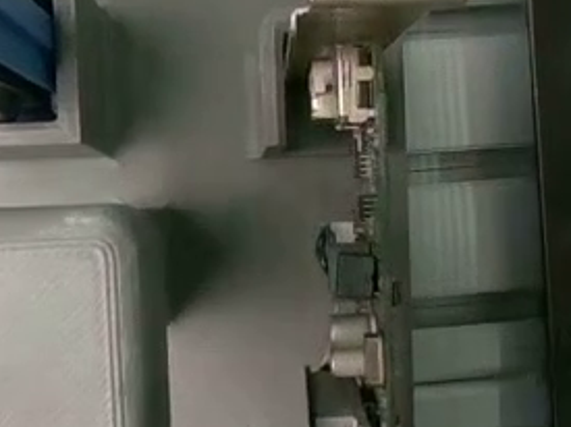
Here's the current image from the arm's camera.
Looking through the camera, the surface at <75, 133> is about 17 centimetres away.
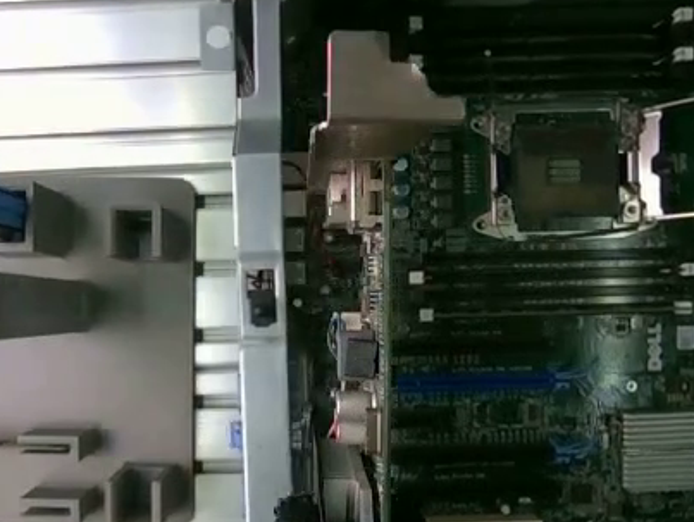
Looking through the camera, the surface at <539, 178> is about 38 centimetres away.
